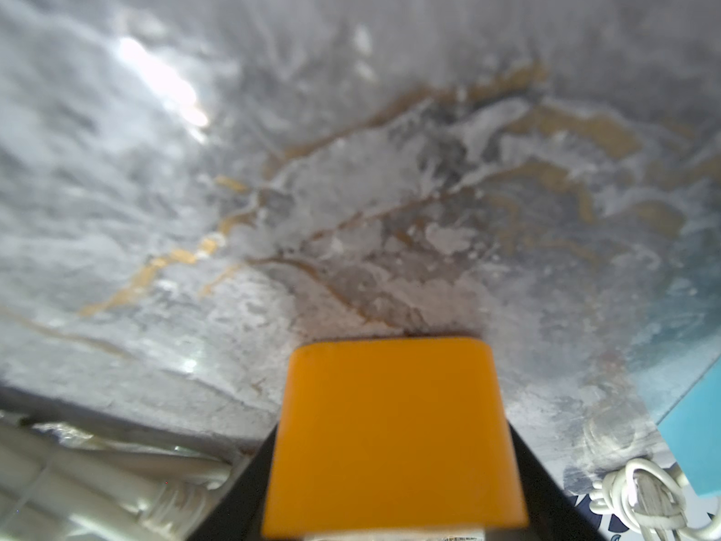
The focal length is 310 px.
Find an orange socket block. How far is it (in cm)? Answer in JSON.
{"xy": [394, 452], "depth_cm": 5.8}
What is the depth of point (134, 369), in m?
0.07
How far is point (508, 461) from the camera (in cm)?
6.0
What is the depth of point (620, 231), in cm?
5.3
